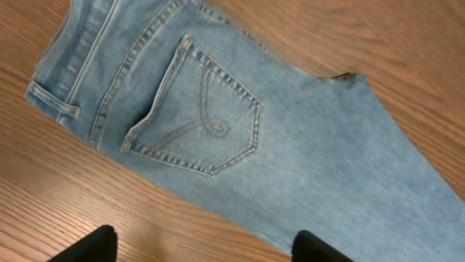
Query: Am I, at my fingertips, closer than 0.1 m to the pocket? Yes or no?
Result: no
